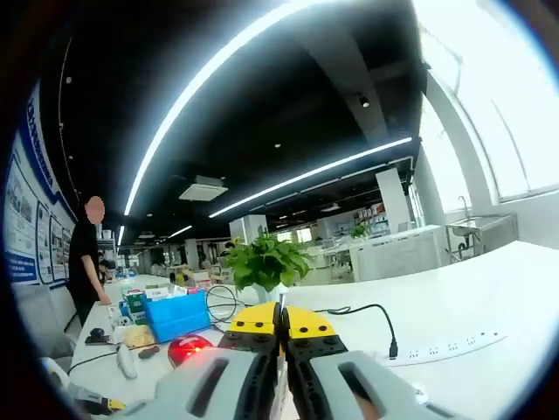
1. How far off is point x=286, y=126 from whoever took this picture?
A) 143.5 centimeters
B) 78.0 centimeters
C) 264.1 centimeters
C
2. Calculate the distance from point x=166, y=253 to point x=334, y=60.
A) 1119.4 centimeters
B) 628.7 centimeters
B
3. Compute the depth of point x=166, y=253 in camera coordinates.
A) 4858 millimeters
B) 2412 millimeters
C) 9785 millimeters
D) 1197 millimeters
A
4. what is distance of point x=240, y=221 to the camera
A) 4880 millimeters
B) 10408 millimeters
A
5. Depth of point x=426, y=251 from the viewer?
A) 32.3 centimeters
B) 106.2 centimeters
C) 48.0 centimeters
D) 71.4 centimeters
D
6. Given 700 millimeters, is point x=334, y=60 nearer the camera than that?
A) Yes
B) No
B
